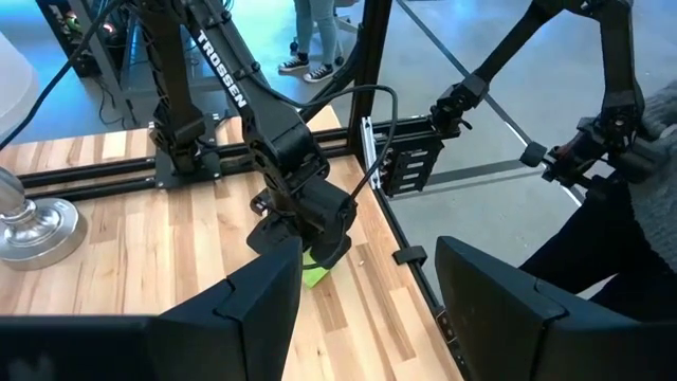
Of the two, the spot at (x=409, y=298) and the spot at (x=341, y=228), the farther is the spot at (x=409, y=298).
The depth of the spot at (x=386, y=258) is 64 cm.
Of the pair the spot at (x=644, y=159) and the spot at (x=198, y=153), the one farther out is the spot at (x=198, y=153).
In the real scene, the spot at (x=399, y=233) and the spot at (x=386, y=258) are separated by 6 cm, point to point.
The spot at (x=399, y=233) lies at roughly 68 cm from the camera.
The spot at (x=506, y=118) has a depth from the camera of 247 cm.
